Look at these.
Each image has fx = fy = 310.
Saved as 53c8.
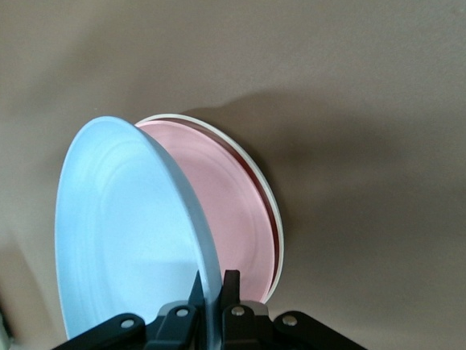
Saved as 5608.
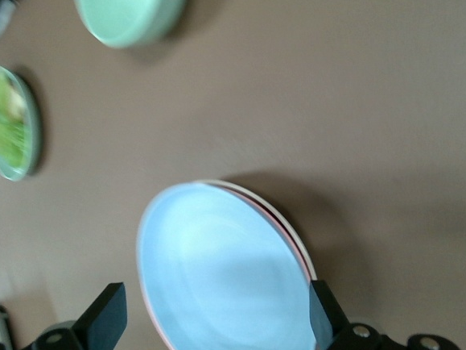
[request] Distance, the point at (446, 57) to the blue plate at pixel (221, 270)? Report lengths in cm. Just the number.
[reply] 24.0
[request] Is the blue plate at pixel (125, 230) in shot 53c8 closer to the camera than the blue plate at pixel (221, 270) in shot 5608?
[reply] Yes
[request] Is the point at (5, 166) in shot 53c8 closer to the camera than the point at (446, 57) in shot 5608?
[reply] No
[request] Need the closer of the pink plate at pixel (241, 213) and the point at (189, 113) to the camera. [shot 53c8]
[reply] pink plate at pixel (241, 213)
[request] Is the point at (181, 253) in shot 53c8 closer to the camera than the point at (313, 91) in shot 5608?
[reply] Yes
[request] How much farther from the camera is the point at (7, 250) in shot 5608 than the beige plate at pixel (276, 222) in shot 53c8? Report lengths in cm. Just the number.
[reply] 42.7
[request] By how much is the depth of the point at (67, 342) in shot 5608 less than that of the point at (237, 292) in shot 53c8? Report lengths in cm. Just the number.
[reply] 3.3
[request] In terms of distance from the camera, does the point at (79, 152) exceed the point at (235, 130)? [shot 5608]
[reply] Yes
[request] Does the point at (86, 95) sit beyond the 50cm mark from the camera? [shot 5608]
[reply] No
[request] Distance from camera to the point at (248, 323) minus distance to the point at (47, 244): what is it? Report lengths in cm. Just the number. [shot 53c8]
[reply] -37.3
